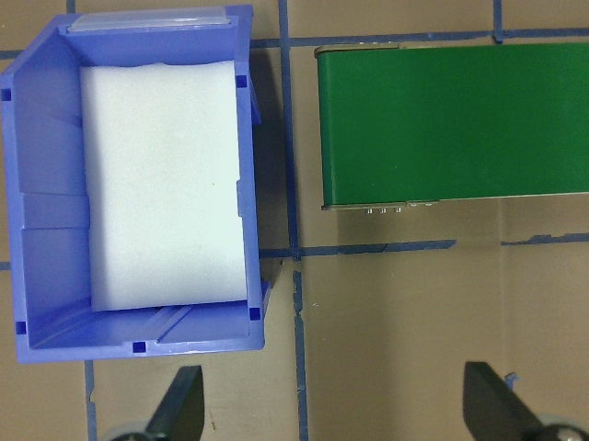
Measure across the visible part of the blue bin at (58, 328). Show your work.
True size ≈ 20.4 cm
Edges: (7, 191), (253, 176)
Apparent size = √((253 - 7)² + (191 - 176)²) = 246 px
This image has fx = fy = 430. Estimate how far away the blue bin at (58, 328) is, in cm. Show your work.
Depth = focal length × true size / apparent size = 430 × 20.4 / 246 = 35.7 cm
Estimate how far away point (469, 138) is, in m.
0.413
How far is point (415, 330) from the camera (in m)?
0.481
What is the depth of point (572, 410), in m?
0.482
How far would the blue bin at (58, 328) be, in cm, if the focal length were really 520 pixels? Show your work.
Depth = focal length × true size / apparent size = 520 × 20.4 / 246 = 43.1 cm
